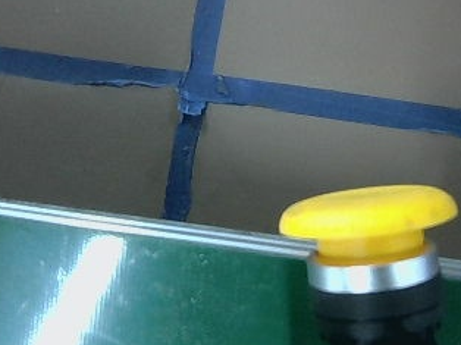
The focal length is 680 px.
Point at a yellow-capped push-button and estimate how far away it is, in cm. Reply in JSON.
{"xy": [367, 225], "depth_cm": 14.7}
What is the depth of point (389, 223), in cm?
14.7
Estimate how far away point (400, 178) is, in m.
0.244
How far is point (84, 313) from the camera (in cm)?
17.8
